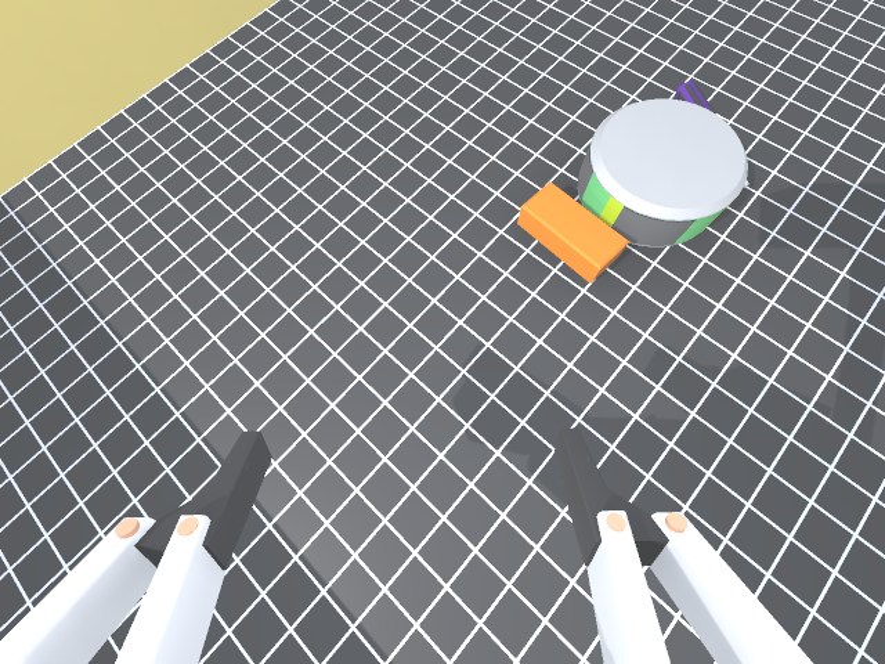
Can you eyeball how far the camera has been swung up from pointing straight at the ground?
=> 19 deg
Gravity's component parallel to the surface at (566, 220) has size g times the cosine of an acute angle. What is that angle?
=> 90 deg
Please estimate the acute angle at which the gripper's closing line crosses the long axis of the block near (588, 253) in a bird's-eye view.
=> 48 deg
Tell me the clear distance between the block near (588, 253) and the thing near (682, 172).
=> 6 millimeters
